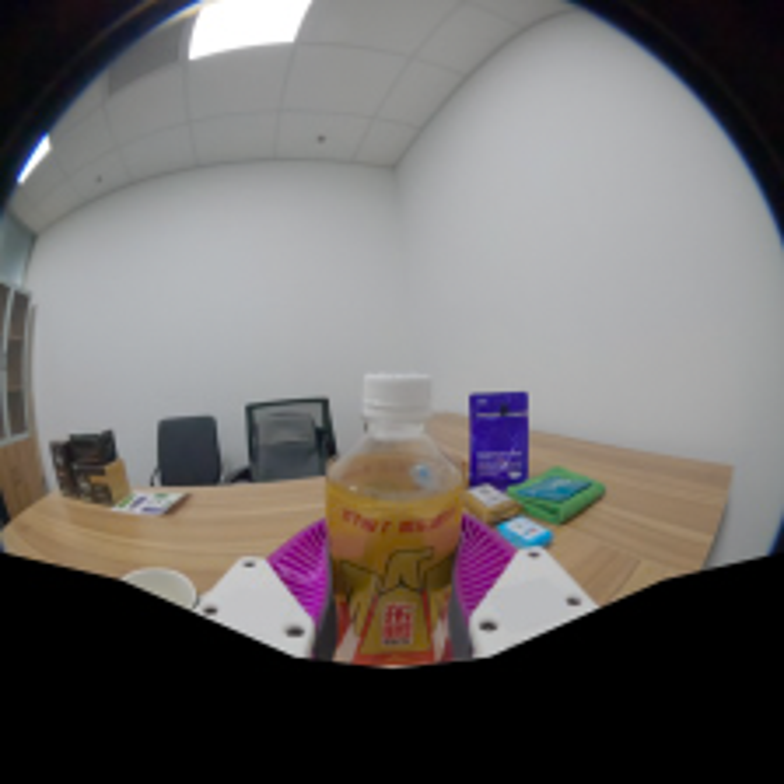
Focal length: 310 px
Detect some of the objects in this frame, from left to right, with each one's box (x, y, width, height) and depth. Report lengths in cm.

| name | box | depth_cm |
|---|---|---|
| black office chair | [150, 416, 74, 70] | 131.8 |
| black office chair | [245, 399, 91, 84] | 131.9 |
| purple plastic basket | [270, 522, 62, 104] | 9.5 |
| purple plastic basket | [452, 514, 66, 109] | 9.5 |
| brown small box | [466, 483, 56, 42] | 42.9 |
| purple pouch bag | [469, 392, 59, 98] | 56.9 |
| blue small box | [497, 514, 56, 36] | 34.4 |
| green packet | [508, 466, 98, 59] | 42.4 |

